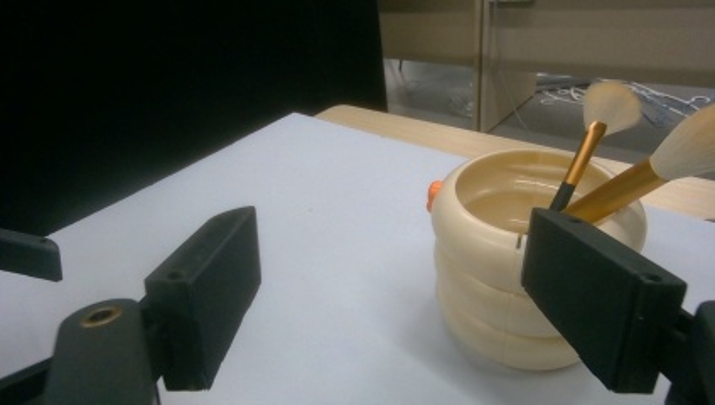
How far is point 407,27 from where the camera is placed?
1692mm

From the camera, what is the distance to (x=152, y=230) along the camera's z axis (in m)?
0.395

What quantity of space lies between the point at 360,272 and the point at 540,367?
142mm

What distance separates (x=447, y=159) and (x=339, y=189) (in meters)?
0.127

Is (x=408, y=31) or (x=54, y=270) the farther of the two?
(x=408, y=31)

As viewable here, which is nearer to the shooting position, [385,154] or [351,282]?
[351,282]

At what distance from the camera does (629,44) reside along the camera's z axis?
1213mm

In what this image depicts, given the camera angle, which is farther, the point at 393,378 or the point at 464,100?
the point at 464,100

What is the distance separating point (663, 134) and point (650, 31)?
0.553 m

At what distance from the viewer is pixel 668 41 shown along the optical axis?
1149mm

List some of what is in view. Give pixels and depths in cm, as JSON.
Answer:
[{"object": "cream holder", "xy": [508, 279], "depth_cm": 17.2}]

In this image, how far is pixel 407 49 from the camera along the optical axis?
176.5cm

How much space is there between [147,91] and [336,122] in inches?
29.92

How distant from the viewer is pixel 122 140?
1.047 m

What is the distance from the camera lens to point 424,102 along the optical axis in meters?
2.105

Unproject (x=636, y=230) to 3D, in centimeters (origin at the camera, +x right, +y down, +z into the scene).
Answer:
(12.7, 1.3, 16.5)

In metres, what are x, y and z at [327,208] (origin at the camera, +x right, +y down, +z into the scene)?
(-0.030, 0.006, 0.377)

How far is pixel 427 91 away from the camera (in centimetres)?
220.6
